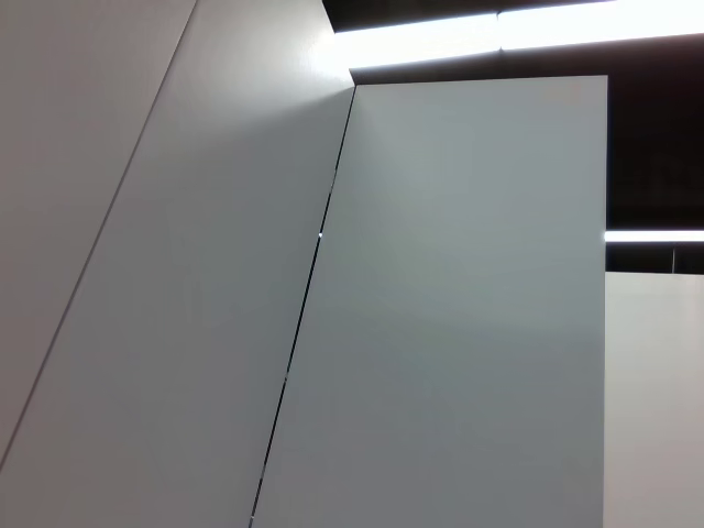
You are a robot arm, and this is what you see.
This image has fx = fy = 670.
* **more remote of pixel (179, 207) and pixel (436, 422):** Pixel (436, 422)
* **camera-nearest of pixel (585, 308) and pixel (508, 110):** Pixel (585, 308)
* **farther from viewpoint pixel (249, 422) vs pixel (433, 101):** Pixel (433, 101)
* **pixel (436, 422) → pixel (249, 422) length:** 23.4 cm
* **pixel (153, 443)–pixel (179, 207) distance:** 22.9 cm
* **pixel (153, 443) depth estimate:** 63.5 cm
